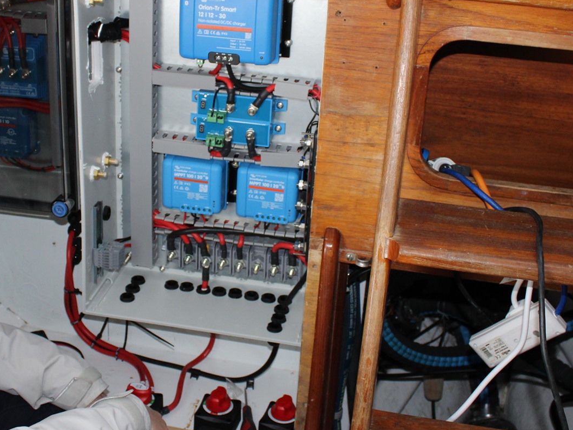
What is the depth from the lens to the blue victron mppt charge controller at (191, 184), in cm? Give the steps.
Edge pixels: (162, 184), (226, 184)
True span across the view ≈ 18.8 cm
Apparent span = 226 − 162 = 64 px
Focal length ≈ 760 px
Depth = focal length × true span ÷ apparent span = 760 × 18.8 ÷ 64 = 223.2 cm
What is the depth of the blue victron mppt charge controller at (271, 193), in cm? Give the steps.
Edge pixels: (236, 193), (298, 193)
True span across the view ≈ 17.5 cm
Apparent span = 298 − 236 = 62 px
Depth = focal length × true span ÷ apparent span = 760 × 17.5 ÷ 62 = 214.5 cm
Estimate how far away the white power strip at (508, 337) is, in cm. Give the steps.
Edge pixels: (474, 351), (554, 310)
True span across the view ≈ 15.4 cm
Apparent span = √((554 − 474)² + (351 − 310)²) = 90 px
Depth = focal length × true span ÷ apparent span = 760 × 15.4 ÷ 90 = 130.0 cm
